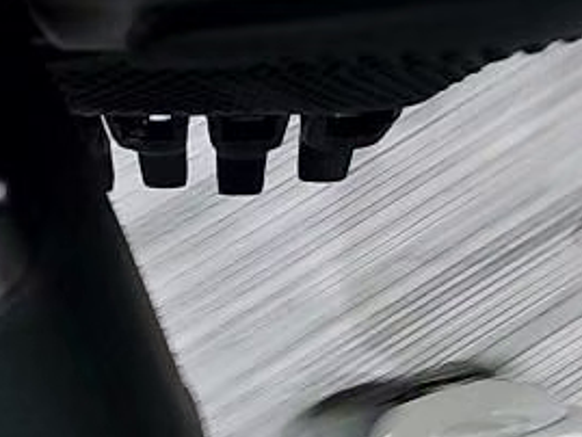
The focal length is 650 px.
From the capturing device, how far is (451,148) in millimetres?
651

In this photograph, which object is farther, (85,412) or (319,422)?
(319,422)

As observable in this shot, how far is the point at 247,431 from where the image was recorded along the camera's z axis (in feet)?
1.86

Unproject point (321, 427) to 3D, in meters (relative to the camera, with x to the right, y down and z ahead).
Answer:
(0.029, 0.190, 0.581)

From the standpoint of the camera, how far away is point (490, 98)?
0.67m

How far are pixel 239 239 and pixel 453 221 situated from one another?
0.654 ft

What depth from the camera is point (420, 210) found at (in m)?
0.64

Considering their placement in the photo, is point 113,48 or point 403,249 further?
point 403,249

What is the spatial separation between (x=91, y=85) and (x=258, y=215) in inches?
21.32

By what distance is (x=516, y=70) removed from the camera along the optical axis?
674 millimetres

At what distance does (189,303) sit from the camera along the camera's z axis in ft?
1.92

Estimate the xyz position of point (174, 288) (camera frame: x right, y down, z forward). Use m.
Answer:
(-0.107, 0.064, 0.588)

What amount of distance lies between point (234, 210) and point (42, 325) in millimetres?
560

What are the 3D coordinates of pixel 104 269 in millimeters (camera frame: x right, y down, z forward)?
(-17, 5, 59)

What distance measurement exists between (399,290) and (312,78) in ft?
1.83

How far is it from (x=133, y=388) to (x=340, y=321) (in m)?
0.55

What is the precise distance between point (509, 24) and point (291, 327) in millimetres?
543

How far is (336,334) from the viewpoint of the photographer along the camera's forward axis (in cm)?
60.1

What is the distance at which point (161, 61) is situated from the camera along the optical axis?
0.219 feet

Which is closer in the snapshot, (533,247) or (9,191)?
(9,191)

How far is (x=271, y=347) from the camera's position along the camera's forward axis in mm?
590
